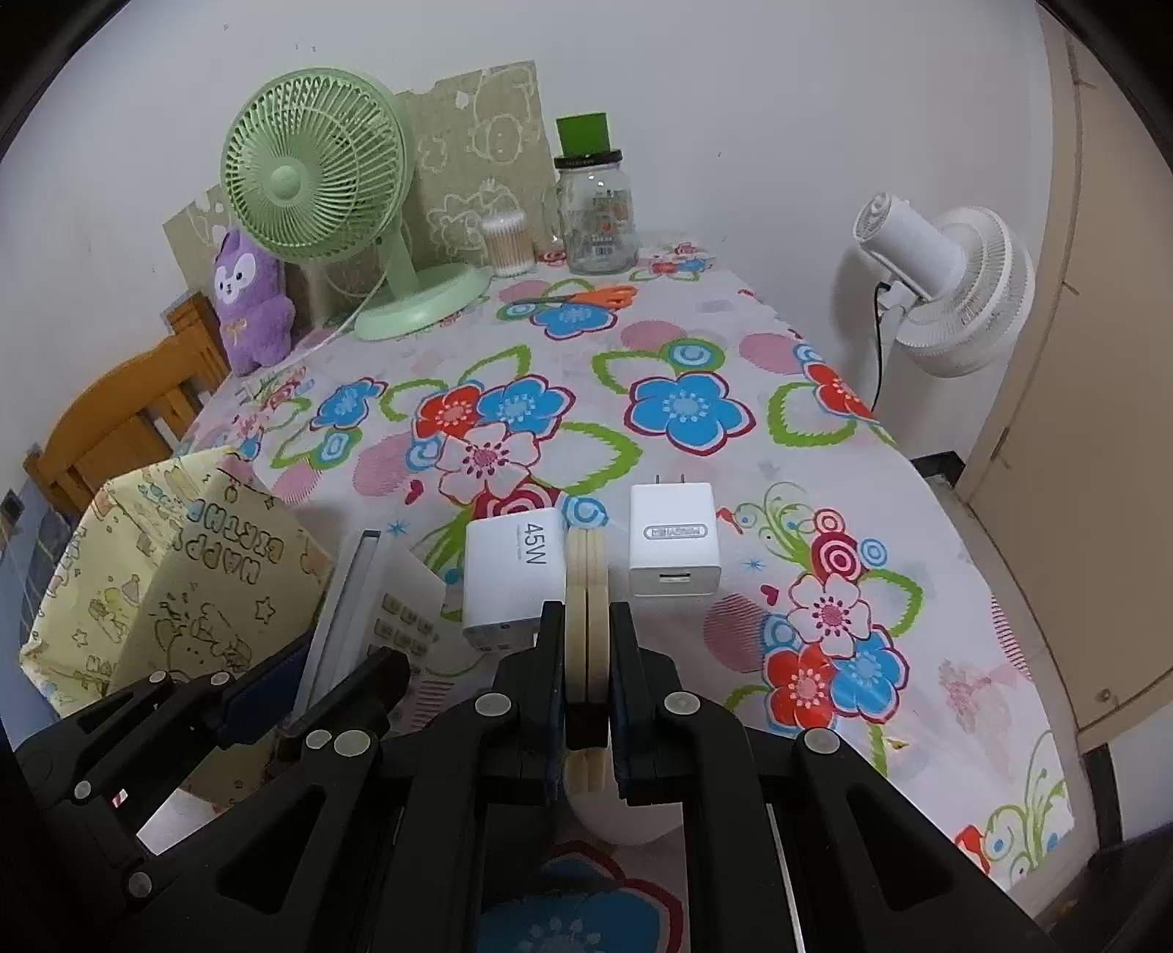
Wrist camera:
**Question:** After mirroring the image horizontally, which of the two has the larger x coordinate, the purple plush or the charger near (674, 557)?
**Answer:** The purple plush

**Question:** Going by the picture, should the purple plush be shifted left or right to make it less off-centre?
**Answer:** Right

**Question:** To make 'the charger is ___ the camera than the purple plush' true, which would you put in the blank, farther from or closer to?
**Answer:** Closer to

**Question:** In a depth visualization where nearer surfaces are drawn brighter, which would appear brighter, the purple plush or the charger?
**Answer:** The charger

